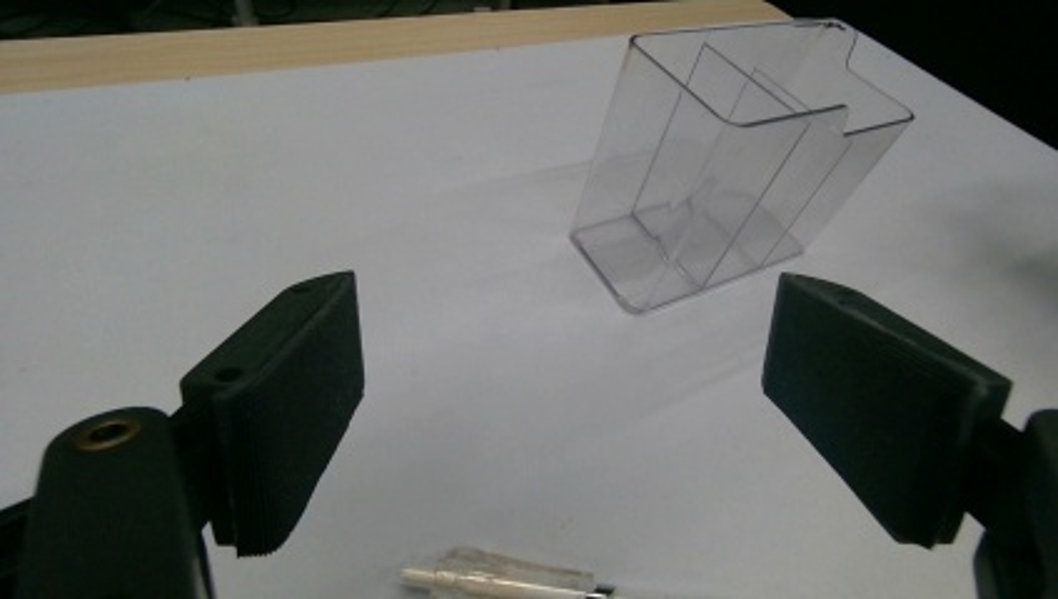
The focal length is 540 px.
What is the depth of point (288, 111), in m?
0.305
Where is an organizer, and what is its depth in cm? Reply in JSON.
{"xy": [752, 131], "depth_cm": 17.8}
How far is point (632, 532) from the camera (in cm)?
18.9
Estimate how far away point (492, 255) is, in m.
0.261
